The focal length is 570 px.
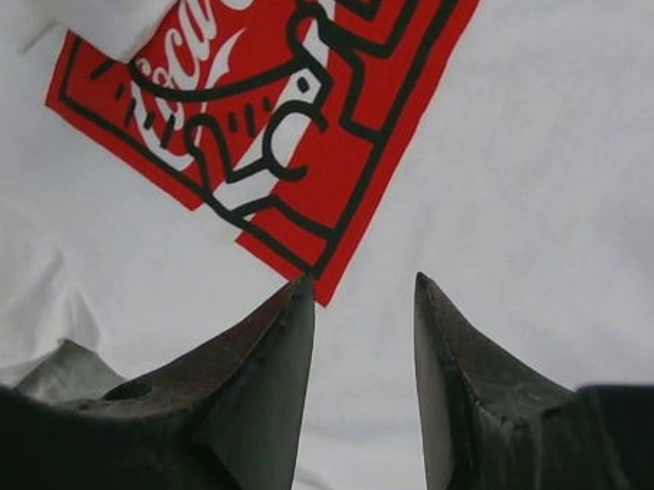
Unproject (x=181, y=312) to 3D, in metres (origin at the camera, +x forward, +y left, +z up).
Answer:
(0.358, 0.088, -0.041)

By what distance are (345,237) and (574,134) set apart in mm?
123

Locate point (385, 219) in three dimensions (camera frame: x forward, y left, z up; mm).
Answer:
(284, -30, 13)

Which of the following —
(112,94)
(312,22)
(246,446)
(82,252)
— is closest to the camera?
(246,446)

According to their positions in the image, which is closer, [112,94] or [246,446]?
[246,446]

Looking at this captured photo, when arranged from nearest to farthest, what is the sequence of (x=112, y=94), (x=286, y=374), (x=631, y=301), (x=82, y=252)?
1. (x=286, y=374)
2. (x=631, y=301)
3. (x=112, y=94)
4. (x=82, y=252)

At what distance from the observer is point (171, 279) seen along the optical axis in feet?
1.184

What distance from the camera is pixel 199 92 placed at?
33.6cm

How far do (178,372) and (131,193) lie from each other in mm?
306

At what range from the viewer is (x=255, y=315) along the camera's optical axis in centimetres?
11.6

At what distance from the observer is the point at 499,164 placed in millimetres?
252

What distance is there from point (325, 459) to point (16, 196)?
0.299 metres

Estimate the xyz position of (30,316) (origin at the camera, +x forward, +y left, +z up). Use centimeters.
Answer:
(40.2, 19.8, -4.8)

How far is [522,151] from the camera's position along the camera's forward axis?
246 mm

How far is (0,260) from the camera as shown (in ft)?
1.437

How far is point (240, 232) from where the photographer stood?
331 mm

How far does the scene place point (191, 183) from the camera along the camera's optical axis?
1.136 feet

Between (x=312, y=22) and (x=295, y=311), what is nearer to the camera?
(x=295, y=311)

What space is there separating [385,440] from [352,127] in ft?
0.536

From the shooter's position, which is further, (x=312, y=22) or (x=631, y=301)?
(x=312, y=22)

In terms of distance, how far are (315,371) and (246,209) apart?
0.323ft

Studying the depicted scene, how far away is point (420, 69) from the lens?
0.266m

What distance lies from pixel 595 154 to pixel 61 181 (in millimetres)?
346
